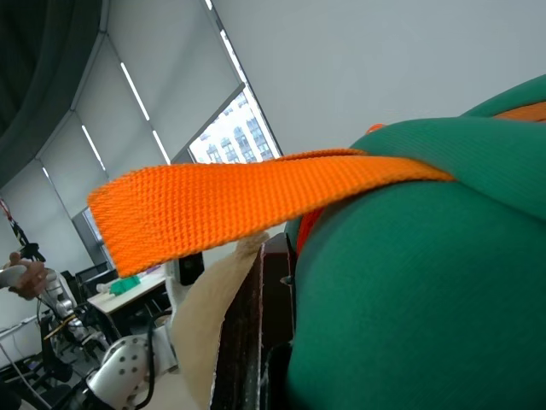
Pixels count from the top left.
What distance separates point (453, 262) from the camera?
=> About 53 mm from the camera.
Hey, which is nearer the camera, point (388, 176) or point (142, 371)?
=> Point (388, 176) is in front.
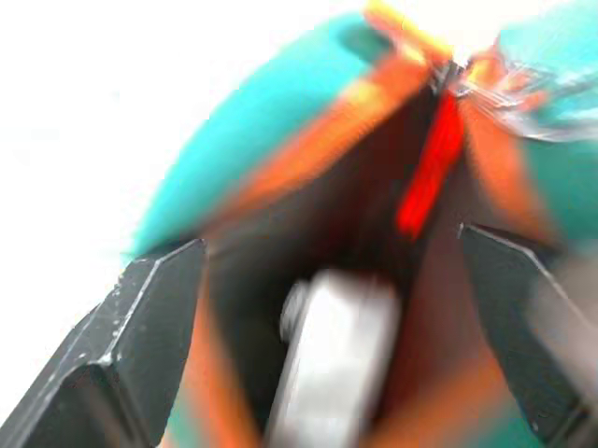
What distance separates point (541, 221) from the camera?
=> About 80 mm from the camera.
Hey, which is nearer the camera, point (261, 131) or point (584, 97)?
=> Point (584, 97) is in front.
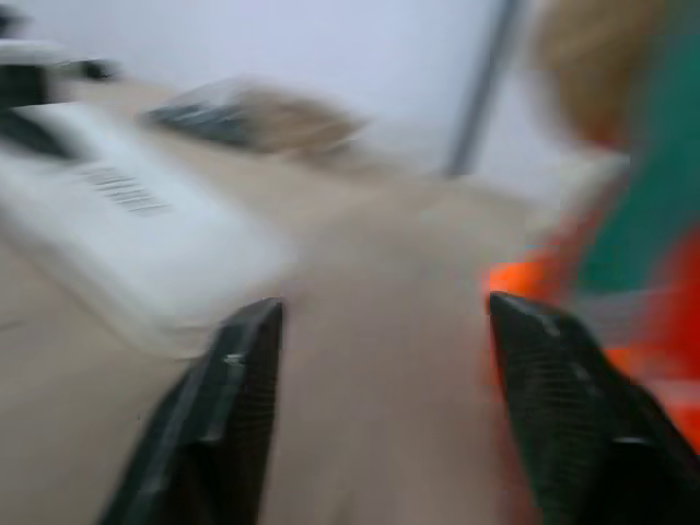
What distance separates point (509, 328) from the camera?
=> About 92 mm from the camera.
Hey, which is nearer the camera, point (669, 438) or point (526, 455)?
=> Point (669, 438) is in front.
